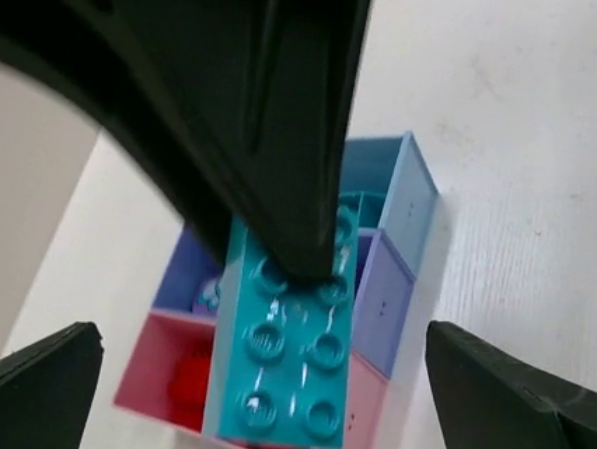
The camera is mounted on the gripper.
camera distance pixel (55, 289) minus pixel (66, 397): 45.7 cm.
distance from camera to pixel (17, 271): 59.1 cm.
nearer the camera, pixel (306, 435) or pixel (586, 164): Pixel (306, 435).
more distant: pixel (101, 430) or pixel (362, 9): Pixel (101, 430).
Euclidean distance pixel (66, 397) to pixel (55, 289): 50.3 cm.
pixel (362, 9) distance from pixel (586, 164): 30.3 cm.
